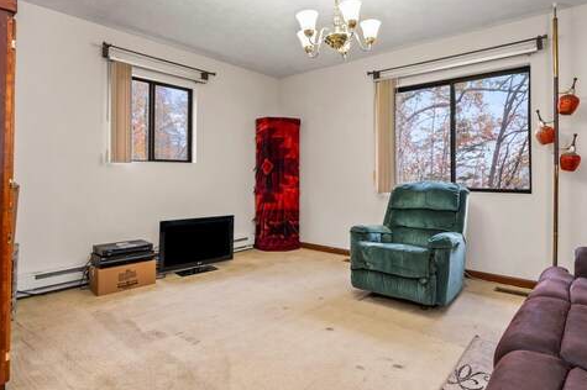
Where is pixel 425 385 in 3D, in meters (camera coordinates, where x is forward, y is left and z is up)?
(1.74, -0.67, -0.96)

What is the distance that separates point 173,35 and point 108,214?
2.02 meters

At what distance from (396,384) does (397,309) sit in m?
1.03

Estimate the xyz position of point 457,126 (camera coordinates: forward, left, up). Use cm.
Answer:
(364, -182, 76)

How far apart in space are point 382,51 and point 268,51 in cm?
139

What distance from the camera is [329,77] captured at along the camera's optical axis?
4743 millimetres

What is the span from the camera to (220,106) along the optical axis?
4.68 metres

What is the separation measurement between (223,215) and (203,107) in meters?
1.42

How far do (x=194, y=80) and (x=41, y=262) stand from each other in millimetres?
2475

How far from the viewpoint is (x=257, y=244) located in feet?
16.6

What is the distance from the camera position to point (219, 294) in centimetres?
321

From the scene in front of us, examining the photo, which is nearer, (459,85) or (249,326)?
(249,326)

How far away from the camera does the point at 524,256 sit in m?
3.19

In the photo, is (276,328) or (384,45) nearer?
(276,328)

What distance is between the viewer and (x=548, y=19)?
2.95 metres

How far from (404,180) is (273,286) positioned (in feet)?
6.60

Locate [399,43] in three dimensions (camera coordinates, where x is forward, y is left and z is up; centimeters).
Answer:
(384, -124, 175)

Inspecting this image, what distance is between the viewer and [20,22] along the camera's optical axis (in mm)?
3183

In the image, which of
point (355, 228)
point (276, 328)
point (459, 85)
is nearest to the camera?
point (276, 328)

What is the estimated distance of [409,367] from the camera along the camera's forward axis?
75.2 inches

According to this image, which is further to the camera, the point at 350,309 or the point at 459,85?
the point at 459,85

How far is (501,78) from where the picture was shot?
131 inches

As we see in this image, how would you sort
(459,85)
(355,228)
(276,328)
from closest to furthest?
(276,328) < (355,228) < (459,85)
